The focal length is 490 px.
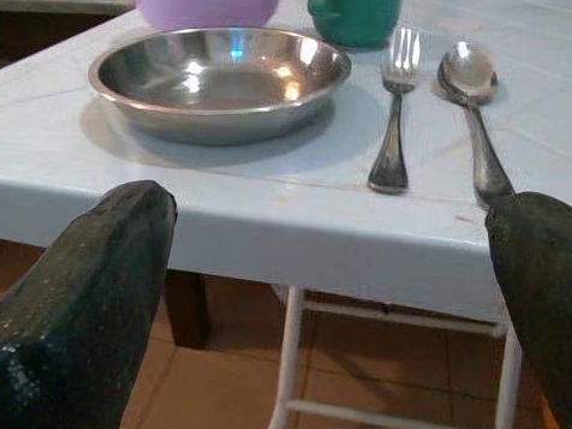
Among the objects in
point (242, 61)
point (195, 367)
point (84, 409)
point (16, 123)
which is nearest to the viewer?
point (84, 409)

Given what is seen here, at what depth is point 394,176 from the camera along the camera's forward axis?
23.1 centimetres

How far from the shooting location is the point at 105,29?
0.493 meters

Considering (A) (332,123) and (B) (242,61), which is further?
(B) (242,61)

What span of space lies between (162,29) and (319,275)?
0.284 m

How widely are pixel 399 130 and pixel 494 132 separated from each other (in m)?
0.054

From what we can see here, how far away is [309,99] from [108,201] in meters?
0.176

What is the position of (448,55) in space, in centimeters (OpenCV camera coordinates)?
(11.2, -11.0, 33.0)

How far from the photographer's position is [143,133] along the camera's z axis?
27.5 centimetres

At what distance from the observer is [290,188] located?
0.225 m

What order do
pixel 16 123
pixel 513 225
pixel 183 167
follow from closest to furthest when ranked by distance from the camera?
1. pixel 513 225
2. pixel 183 167
3. pixel 16 123

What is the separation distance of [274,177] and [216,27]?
0.590ft

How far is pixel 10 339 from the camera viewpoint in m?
0.056

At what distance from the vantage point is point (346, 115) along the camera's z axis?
0.961 feet

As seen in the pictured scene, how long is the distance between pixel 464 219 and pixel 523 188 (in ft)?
0.143

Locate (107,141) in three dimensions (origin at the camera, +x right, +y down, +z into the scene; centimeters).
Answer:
(-10.0, -4.1, 26.8)

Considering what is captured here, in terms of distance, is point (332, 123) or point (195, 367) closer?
point (332, 123)

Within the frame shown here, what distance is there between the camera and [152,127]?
26.0 cm

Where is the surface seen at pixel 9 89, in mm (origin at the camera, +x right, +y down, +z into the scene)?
(-199, -90, 339)

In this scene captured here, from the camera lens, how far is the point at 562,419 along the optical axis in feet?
0.259

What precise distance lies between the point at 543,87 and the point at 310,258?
0.782 feet

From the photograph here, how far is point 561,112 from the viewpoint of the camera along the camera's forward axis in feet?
0.984

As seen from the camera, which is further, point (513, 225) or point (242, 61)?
point (242, 61)
